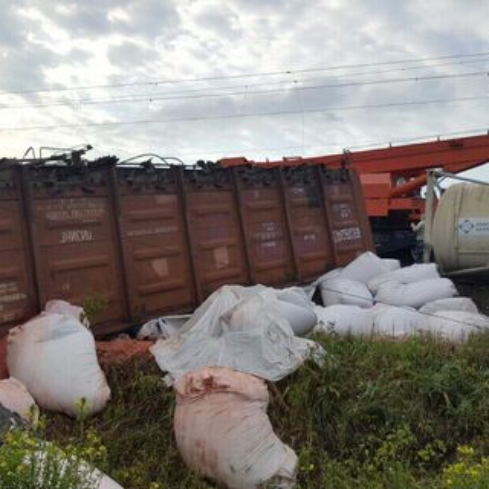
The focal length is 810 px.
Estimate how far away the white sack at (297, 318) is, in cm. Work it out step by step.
Endpoints: (281, 314), (316, 314)
Actual size ≈ 27.4 cm
Apparent size = 316 - 281 = 35 px
Distance from the camera = focal length * actual size / apparent size = 810 * 27.4 / 35 = 634.1 cm
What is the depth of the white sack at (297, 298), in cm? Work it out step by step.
Endpoints: (275, 292), (313, 302)
Actual size ≈ 33.0 cm
Apparent size = sqrt((313 - 275)^2 + (302 - 292)^2) = 39 px
Distance from the camera = focal length * actual size / apparent size = 810 * 33.0 / 39 = 685.4 cm
